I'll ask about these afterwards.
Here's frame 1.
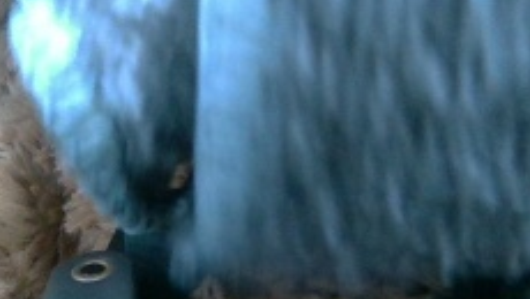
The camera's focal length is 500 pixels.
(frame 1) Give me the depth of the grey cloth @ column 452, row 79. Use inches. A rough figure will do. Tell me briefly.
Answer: I'd estimate 2 inches.
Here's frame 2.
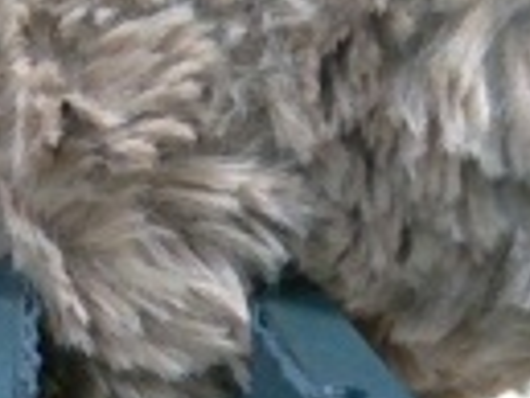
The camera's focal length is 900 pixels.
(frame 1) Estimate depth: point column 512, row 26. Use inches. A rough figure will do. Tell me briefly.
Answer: 2 inches or so.
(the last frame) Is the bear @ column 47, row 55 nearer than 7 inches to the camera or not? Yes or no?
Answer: yes
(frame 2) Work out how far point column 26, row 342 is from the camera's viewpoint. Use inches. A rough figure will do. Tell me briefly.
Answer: Maybe 3 inches.
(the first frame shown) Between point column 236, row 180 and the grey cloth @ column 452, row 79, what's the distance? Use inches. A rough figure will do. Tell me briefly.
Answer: Estimated: 1 inch.
